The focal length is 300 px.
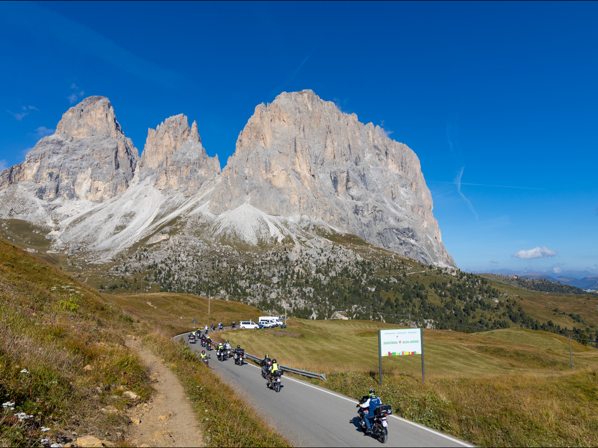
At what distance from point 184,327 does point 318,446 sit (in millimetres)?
55127

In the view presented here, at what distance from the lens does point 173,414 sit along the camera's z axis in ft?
27.5

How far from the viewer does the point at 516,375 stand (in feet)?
64.7

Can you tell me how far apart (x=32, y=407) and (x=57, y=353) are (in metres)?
2.85

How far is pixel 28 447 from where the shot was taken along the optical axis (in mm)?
4750

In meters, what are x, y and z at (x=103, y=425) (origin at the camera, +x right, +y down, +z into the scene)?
(-4.24, 4.38, 6.48)

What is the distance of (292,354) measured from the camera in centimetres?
3634

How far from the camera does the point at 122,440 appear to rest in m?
6.22

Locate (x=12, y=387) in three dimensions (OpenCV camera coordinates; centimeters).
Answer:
(-547, 312, 571)

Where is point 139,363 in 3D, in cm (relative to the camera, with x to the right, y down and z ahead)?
(-633, 556, 1186)

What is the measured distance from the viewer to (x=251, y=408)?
35.1 feet

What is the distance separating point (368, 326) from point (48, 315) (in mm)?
67938

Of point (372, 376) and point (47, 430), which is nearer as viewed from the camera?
point (47, 430)

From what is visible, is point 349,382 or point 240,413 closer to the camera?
point 240,413

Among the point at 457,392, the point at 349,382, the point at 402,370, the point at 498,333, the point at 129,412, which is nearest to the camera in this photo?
the point at 129,412

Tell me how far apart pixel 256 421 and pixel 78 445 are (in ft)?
15.6

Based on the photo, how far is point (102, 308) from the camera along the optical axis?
22.4m

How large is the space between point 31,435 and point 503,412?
14.5 m

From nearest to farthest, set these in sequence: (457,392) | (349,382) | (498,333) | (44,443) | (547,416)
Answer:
(44,443)
(547,416)
(457,392)
(349,382)
(498,333)

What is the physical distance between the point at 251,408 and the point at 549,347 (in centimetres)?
6287

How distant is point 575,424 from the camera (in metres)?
10.7

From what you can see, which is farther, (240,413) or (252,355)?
(252,355)

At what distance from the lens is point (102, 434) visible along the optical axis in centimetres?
615
